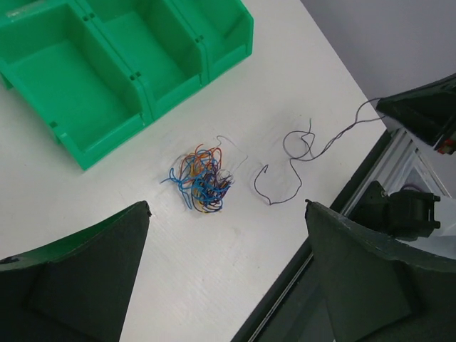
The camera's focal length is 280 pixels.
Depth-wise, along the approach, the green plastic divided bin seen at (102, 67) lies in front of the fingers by 0.282 m.
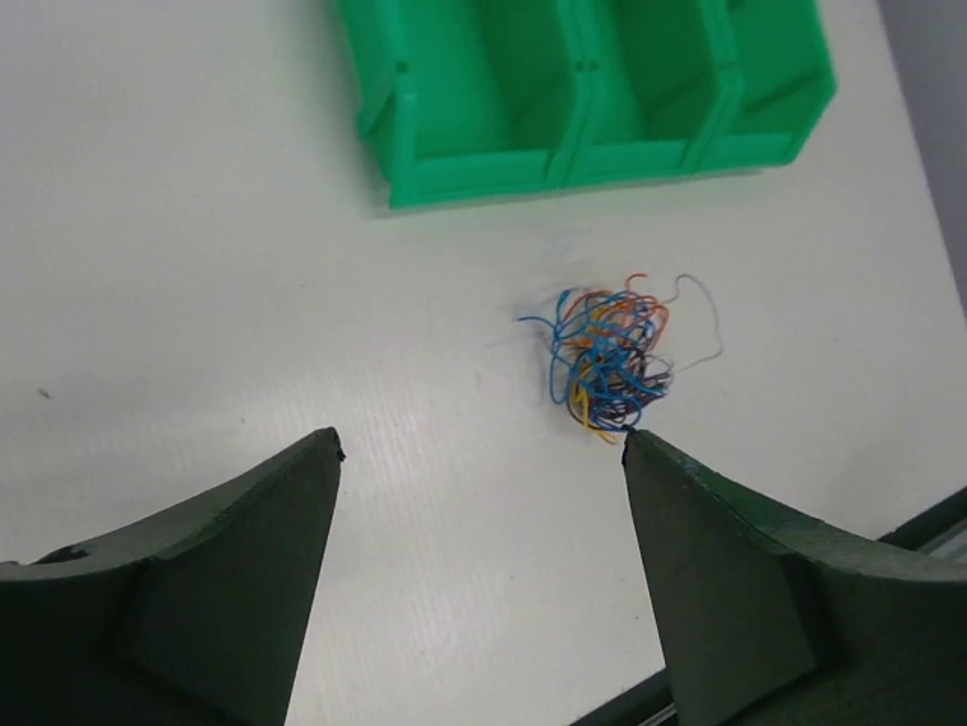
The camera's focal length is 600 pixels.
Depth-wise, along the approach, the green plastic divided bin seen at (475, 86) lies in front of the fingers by 0.319 m.
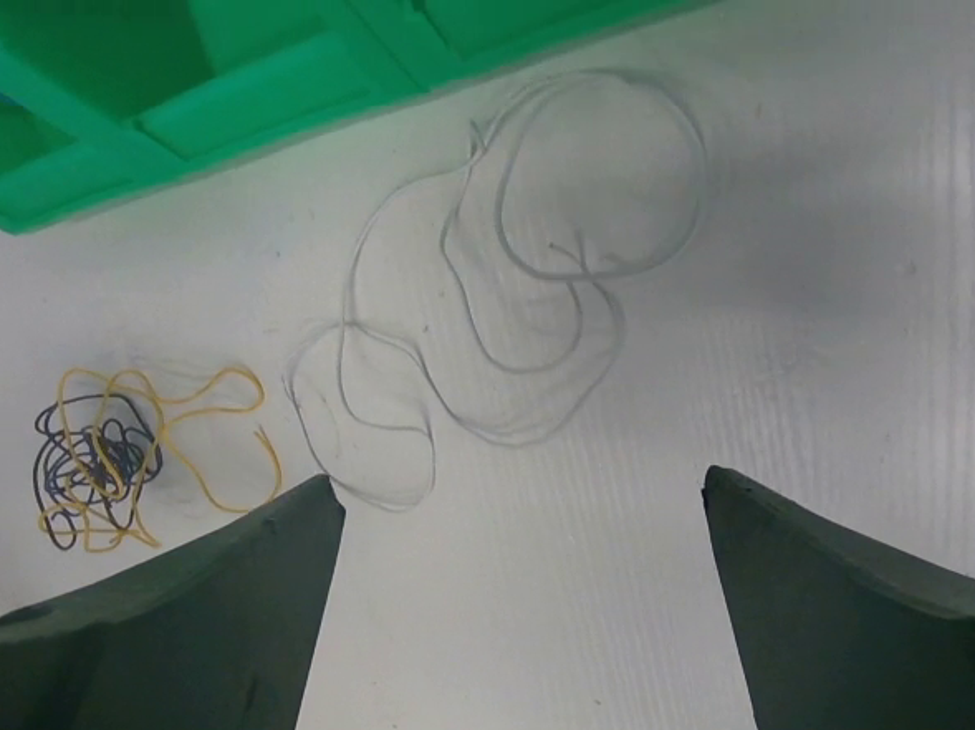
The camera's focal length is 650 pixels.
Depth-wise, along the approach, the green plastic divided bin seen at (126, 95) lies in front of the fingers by 0.142 m.
